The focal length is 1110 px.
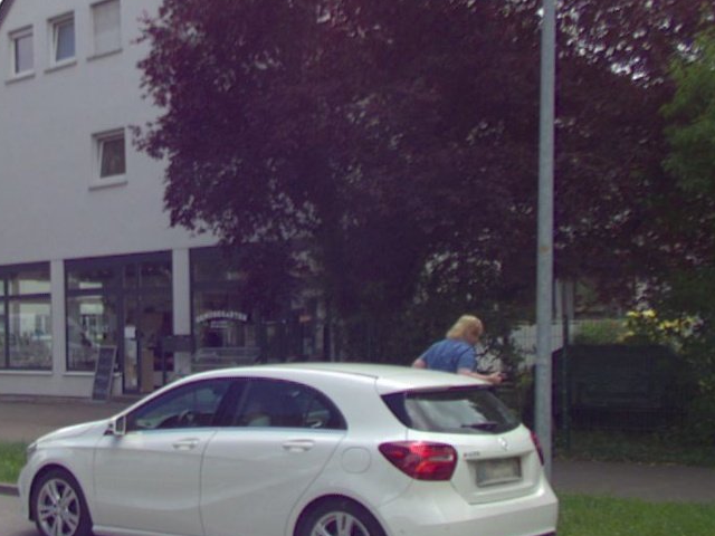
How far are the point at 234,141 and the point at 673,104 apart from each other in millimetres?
5059

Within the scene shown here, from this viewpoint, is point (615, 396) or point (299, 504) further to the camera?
point (615, 396)

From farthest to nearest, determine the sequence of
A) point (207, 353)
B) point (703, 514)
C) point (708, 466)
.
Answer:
point (207, 353), point (708, 466), point (703, 514)

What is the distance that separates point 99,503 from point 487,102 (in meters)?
7.27

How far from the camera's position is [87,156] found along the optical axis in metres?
23.6

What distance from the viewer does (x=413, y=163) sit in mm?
12928

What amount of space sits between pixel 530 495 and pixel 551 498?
177mm

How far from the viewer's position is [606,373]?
50.2ft

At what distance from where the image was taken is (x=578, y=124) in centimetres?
1435

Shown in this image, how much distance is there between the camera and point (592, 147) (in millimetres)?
13493

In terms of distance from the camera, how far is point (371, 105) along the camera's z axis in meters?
13.9

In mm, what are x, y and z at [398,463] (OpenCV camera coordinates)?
(218, 1103, 6614)

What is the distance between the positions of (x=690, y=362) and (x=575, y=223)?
2.26 m

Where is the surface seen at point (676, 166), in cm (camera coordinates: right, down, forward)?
(327, -102, 1315)

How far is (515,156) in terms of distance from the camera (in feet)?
43.0

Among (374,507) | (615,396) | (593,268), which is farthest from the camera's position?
(615,396)

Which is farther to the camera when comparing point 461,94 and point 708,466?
point 461,94

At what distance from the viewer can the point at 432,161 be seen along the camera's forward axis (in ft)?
41.5

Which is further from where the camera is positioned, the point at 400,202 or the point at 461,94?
the point at 461,94

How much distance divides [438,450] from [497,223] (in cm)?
707

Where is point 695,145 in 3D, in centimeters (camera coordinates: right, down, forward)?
(332, -119, 1265)

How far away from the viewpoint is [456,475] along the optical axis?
668 centimetres

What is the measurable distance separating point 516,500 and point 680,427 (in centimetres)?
918
